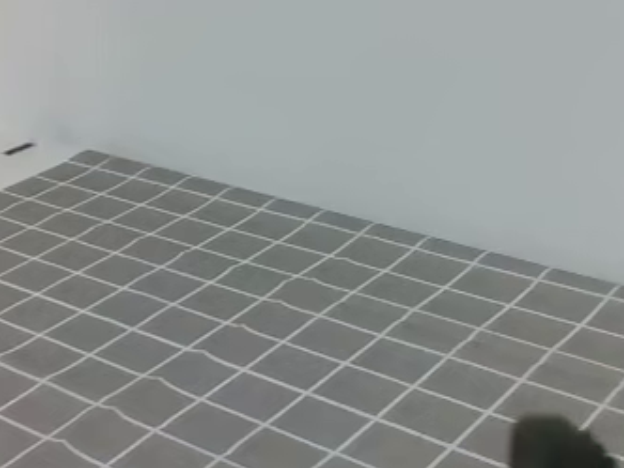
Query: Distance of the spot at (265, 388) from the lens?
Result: Depth: 0.662 m.
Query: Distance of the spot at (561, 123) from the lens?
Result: Depth: 0.750 m.
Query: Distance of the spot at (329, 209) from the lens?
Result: Depth: 0.892 m.
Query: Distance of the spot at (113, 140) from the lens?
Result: Depth: 1.028 m.
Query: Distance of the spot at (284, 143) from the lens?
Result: Depth: 0.901 m.
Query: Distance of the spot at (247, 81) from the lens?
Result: Depth: 0.899 m.
